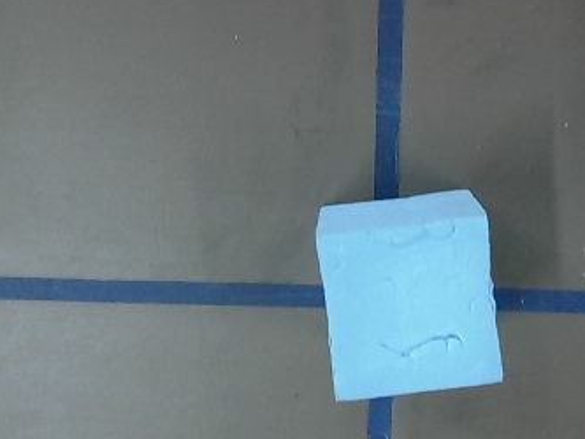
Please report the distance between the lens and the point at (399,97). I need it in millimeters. roughly 320 millimeters
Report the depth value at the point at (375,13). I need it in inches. roughly 12.4 inches
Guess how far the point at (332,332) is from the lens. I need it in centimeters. roughly 28.1 centimeters
